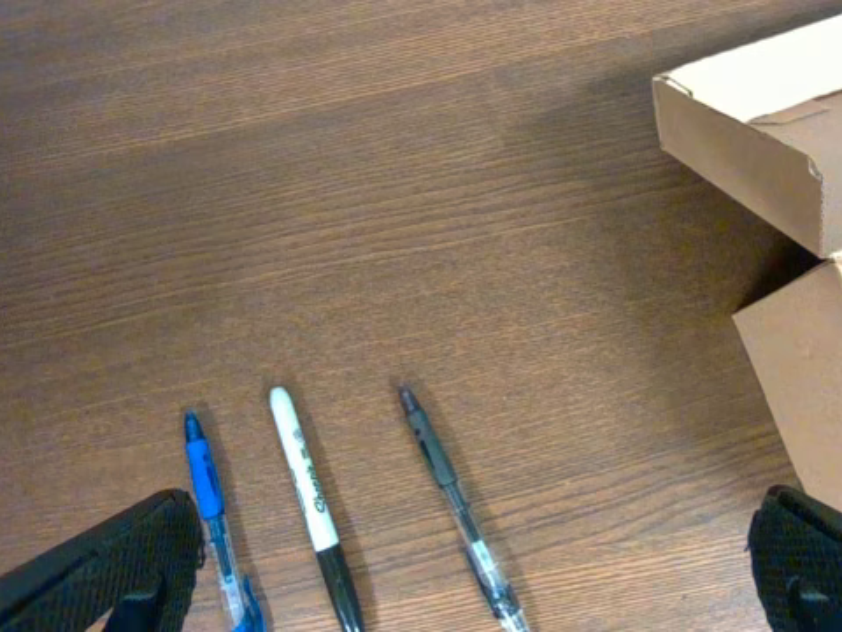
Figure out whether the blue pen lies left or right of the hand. left
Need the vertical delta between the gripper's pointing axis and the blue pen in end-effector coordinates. 18.2 cm down
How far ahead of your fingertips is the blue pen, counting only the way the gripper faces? 12.1 cm
